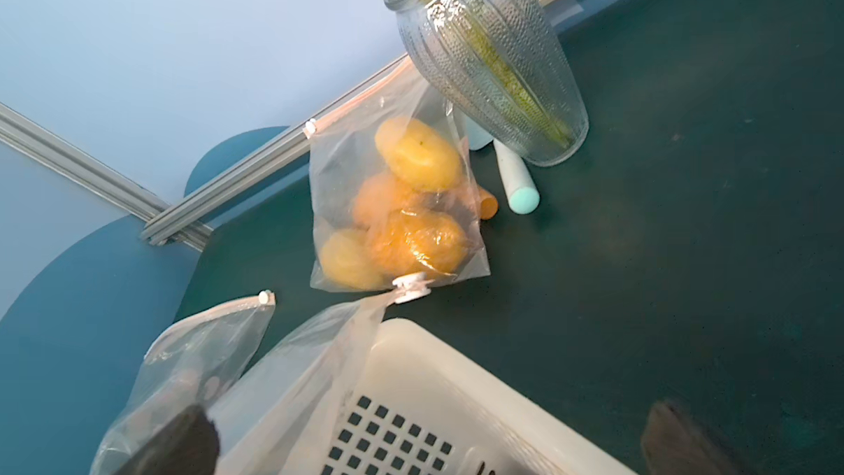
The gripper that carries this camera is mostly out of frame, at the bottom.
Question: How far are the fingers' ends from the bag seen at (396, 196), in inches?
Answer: 13.7 inches

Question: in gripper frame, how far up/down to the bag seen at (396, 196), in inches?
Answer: down 5.0 inches

